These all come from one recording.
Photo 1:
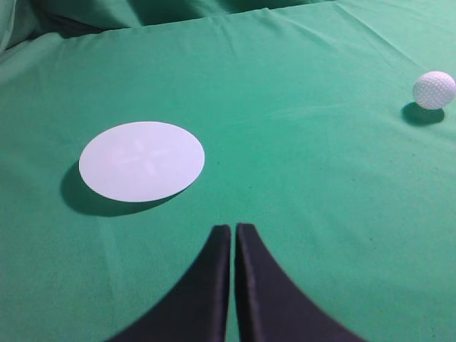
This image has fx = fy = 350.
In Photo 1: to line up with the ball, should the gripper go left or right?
Right
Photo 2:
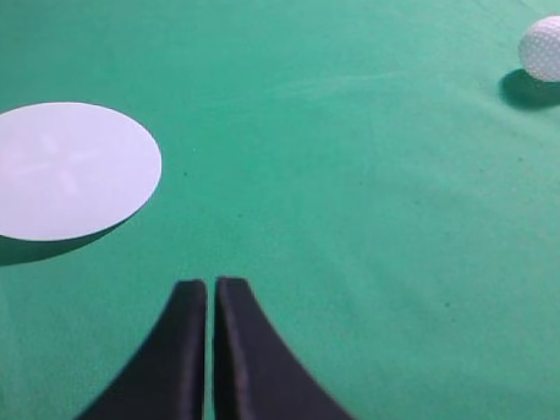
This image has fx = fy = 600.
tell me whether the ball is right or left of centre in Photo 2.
Right
